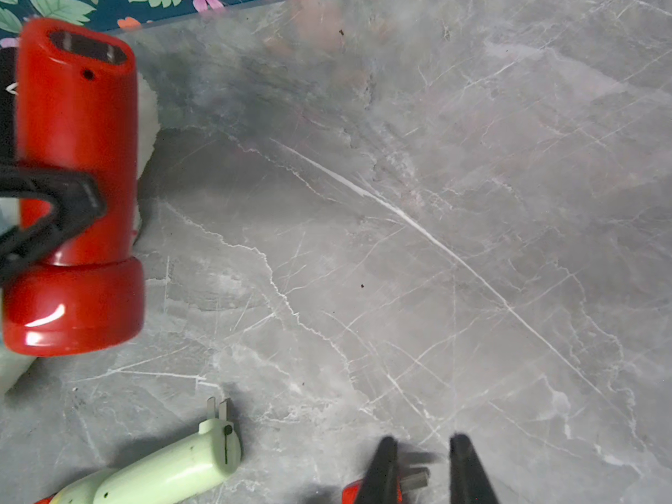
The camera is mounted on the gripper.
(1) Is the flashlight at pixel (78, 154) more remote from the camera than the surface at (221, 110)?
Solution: No
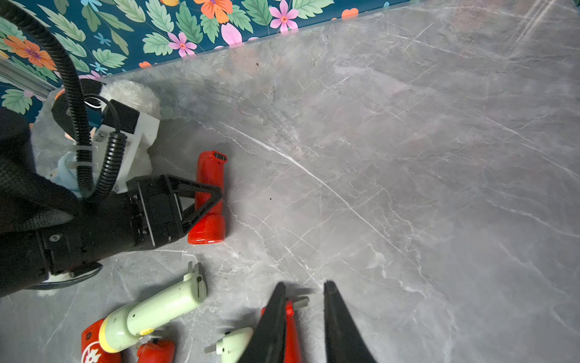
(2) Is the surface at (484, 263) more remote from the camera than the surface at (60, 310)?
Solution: No
